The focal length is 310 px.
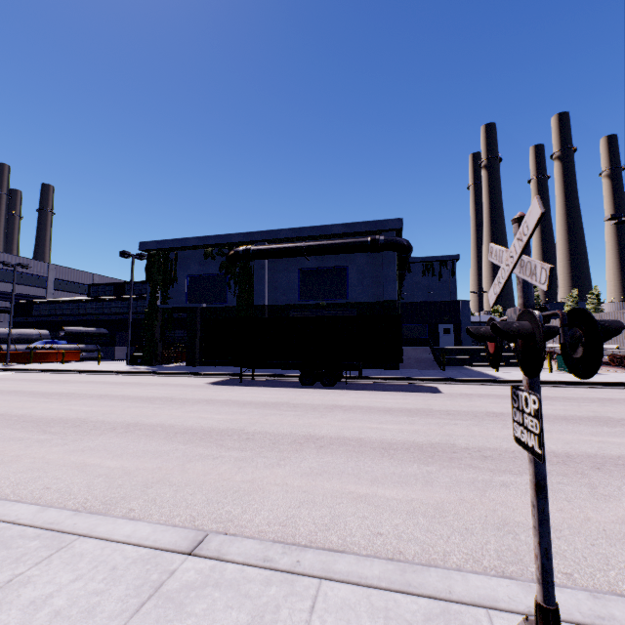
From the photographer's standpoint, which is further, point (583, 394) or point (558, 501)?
point (583, 394)

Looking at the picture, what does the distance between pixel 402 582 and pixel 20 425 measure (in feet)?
34.8

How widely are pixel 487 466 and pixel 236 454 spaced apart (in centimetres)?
472

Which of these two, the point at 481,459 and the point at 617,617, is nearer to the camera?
the point at 617,617

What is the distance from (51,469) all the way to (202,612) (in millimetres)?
5071

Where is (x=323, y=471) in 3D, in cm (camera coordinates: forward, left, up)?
(544, -20, -276)

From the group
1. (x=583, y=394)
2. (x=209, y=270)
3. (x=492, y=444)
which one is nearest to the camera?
(x=492, y=444)

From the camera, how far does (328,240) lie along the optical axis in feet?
74.6

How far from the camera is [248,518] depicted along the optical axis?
3.99 metres

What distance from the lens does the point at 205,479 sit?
5141mm

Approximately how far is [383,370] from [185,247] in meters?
18.9

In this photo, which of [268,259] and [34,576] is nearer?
[34,576]

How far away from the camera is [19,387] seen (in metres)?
15.8

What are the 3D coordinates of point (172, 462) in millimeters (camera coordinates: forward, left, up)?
(5855, 2626, -2809)

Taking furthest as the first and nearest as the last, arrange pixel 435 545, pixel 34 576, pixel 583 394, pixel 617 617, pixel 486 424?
1. pixel 583 394
2. pixel 486 424
3. pixel 435 545
4. pixel 34 576
5. pixel 617 617

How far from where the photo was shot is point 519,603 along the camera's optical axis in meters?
2.34

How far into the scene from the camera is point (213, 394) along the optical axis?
1359 centimetres

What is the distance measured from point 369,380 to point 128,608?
16171 millimetres

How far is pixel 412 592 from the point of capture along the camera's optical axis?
96.5 inches

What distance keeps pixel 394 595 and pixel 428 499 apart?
2.30 meters

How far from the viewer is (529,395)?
83.0 inches

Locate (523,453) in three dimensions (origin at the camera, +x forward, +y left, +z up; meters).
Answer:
(6.27, -4.24, -2.83)

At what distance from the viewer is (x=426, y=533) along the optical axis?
366 centimetres
